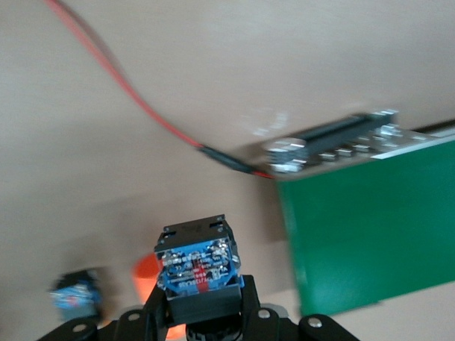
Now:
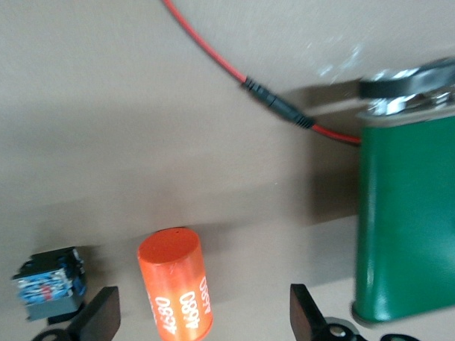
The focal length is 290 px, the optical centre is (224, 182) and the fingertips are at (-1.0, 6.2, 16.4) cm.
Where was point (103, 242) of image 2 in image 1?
[111, 263]
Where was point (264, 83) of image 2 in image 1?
[214, 145]
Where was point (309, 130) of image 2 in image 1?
[253, 175]
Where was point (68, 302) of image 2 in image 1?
[90, 308]
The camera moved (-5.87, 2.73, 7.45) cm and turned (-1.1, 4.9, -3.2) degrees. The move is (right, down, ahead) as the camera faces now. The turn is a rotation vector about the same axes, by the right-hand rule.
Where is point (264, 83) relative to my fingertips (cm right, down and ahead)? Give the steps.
Match in image 1: (214, 145)
Lens distortion: small
Corrected for the turn = (214, 145) rotated by (1.1, -4.9, 3.2) degrees = (191, 138)
Disparity in x = 191 − 264 = -73 px
Pixels from centre = 191 − 224 = -33 px
Depth = (focal length × move right − pixels from centre × move ahead) / disparity = (290 × (-5.87) − (-33) × 7.45) / (-73) = (-1702.3 − (-245.85)) / (-73) = -1456.45 / (-73) = 20.0 cm
Right of the camera = (x − centre x) × depth / focal length = (264 − 224) × 20.0 / 290 = 2.8 cm
Down from the camera = (y − centre y) × depth / focal length = (83 − 182) × 20.0 / 290 = -6.8 cm
Offset = (right, down, depth) − fingertips = (2.8, -6.8, 20.0) − (-1.0, 6.2, 16.4) = (3.8, -13.0, 3.6) cm
Is that point where the fingertips would close? no
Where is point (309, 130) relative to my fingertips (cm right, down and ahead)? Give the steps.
Match in image 1: (253, 175)
Lens distortion: small
Corrected for the turn = (253, 175) rotated by (1.1, -4.9, 3.2) degrees = (229, 170)
Disparity in x = 229 − 309 = -80 px
Pixels from centre = 229 − 224 = 5 px
Depth = (focal length × move right − pixels from centre × move ahead) / disparity = (290 × (-5.87) − 5 × 7.45) / (-80) = (-1702.3 − 37.25) / (-80) = -1739.55 / (-80) = 21.7 cm
Right of the camera = (x − centre x) × depth / focal length = (309 − 224) × 21.7 / 290 = 6.4 cm
Down from the camera = (y − centre y) × depth / focal length = (130 − 182) × 21.7 / 290 = -3.9 cm
Offset = (right, down, depth) − fingertips = (6.4, -3.9, 21.7) − (-1.0, 6.2, 16.4) = (7.4, -10.1, 5.3) cm
Is that point where the fingertips would close? no
